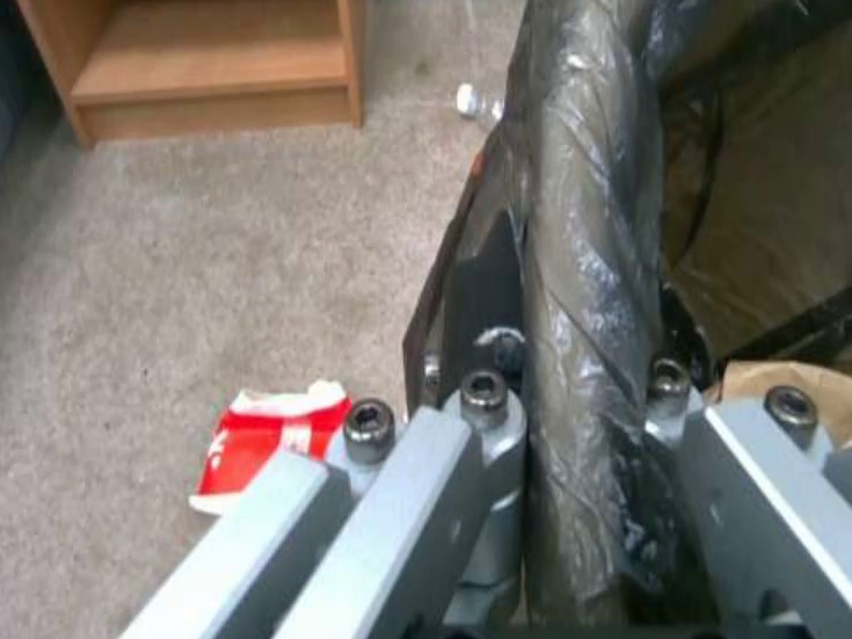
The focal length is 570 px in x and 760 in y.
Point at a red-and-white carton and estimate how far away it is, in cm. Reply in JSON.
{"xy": [271, 426], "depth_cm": 50.4}
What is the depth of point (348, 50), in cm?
73.6
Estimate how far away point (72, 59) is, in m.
0.74
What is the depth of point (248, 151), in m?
0.76
